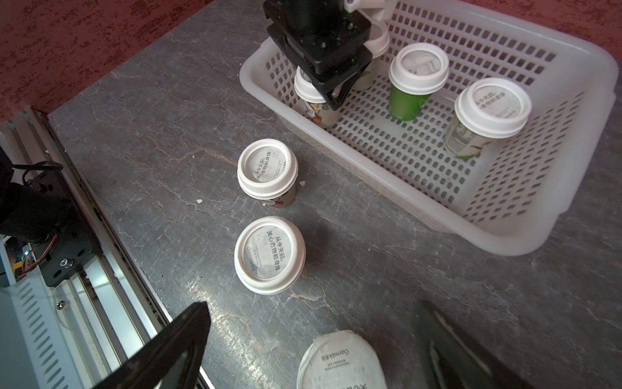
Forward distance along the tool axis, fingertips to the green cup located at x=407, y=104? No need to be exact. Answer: 26 cm in the pointing direction.
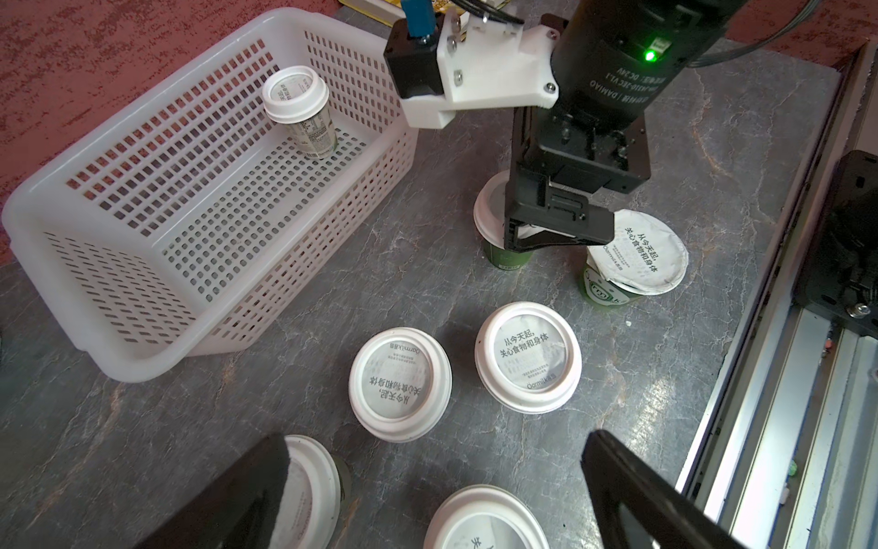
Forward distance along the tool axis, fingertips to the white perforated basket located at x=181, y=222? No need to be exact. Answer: 30 cm in the pointing direction.
